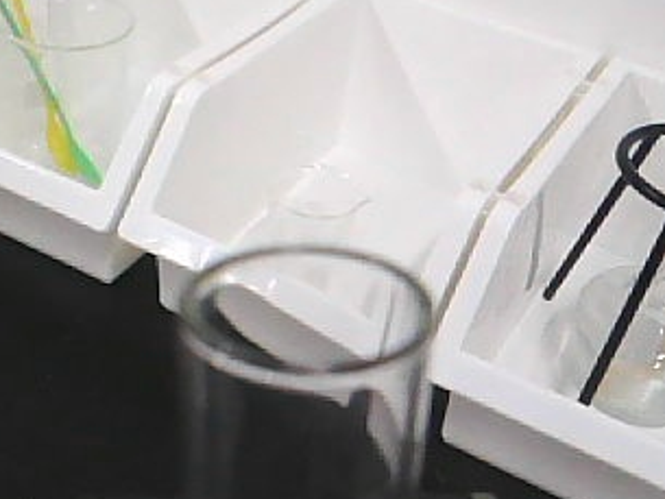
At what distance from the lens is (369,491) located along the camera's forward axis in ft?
0.30

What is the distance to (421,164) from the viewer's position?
2.186ft

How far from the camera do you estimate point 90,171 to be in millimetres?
615

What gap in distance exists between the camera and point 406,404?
3.77 inches

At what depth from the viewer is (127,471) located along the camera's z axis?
46.3 centimetres

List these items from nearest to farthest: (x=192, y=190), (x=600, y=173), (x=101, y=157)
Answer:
(x=192, y=190)
(x=600, y=173)
(x=101, y=157)

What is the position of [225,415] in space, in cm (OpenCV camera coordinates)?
(-0.9, 1.4, 8.9)

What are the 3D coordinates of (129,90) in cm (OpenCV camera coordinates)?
(-11.3, -8.9, 60.2)

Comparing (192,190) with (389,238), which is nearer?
(192,190)

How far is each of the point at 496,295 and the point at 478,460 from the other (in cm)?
7.8

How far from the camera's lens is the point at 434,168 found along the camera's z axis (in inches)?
26.11

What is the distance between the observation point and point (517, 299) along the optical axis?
1.866 ft

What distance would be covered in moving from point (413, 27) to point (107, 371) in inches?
10.77

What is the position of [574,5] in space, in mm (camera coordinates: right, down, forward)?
(131, -132, 602)

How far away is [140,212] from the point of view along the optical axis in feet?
1.65

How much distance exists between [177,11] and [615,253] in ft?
1.05

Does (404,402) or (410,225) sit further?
(410,225)

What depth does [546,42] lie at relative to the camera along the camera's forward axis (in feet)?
2.00

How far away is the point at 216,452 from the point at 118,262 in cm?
47.7

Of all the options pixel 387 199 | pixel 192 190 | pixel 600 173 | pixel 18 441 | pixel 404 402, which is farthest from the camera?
pixel 387 199

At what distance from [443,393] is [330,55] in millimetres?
215

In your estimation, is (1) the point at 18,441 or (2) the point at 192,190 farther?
(2) the point at 192,190

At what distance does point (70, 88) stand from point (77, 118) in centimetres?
1.9
